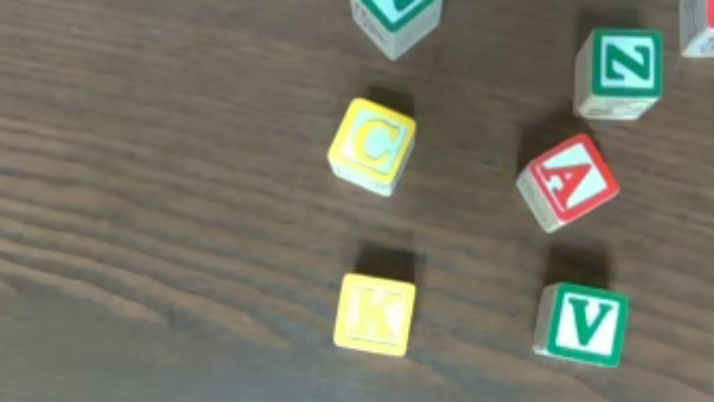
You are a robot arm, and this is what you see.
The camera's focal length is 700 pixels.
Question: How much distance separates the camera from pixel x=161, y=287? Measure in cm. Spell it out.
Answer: Thirty-two centimetres

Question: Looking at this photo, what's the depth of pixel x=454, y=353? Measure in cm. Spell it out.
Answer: Thirty-one centimetres

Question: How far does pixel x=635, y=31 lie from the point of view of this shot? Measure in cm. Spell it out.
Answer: Thirty centimetres

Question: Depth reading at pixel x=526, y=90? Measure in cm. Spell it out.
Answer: Thirty-three centimetres

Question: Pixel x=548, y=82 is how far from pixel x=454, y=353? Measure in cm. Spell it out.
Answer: Thirteen centimetres

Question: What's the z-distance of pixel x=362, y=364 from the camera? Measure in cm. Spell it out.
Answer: Thirty-one centimetres

